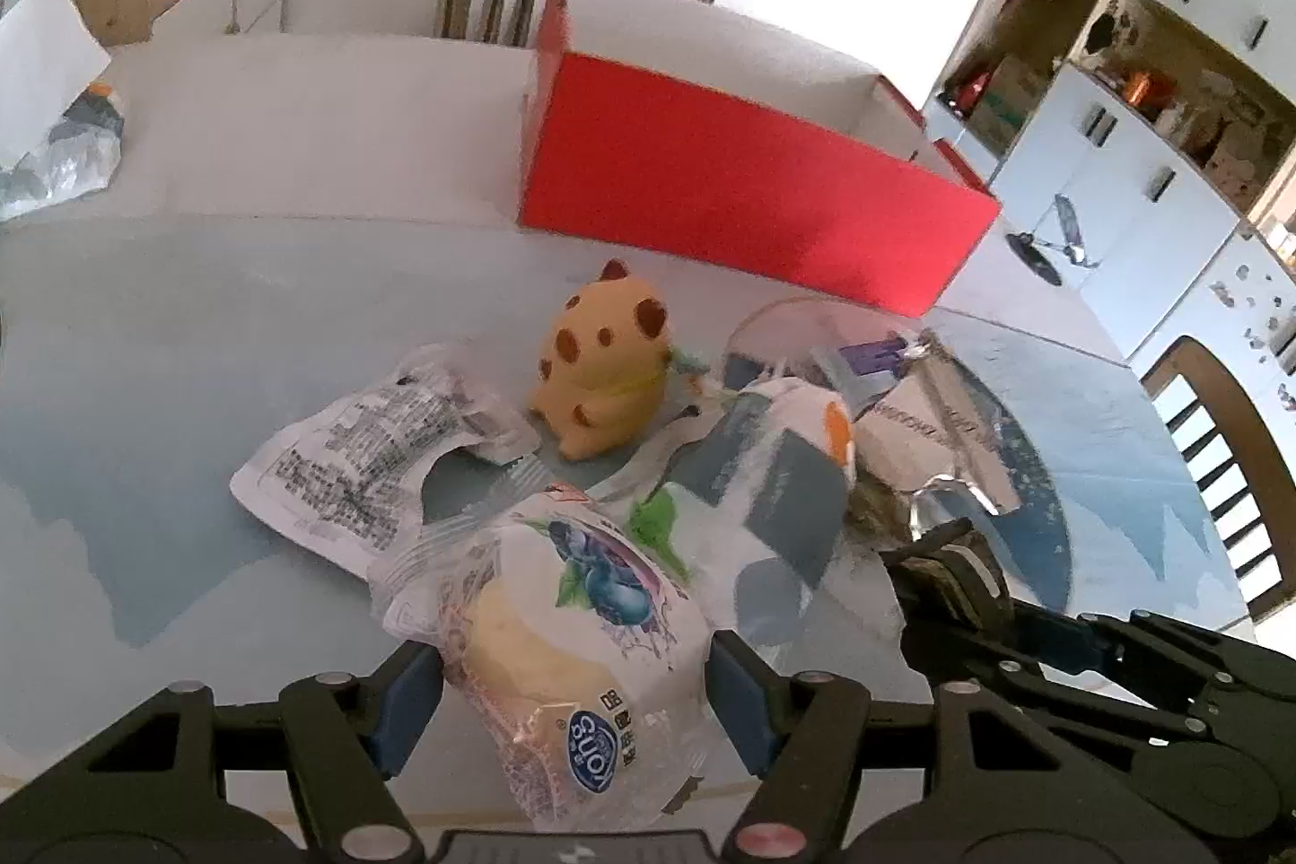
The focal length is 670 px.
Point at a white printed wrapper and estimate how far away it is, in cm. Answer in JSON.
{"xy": [355, 460], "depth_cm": 22.6}
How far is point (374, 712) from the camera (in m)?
0.100
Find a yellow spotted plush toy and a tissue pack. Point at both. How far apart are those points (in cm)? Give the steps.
Yellow spotted plush toy: at (603, 371), depth ≈ 22.6 cm
Tissue pack: at (66, 168), depth ≈ 27.4 cm
Difference in the image plane ≈ 33.6 cm
Depth difference = 27.4 - 22.6 = 4.8 cm
Straight-line distance = sqrt(difference in the image plane^2 + depth difference^2) = sqrt(33.6^2 + 4.8^2) = 33.9 cm
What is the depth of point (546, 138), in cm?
30.4
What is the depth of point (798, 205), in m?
0.335
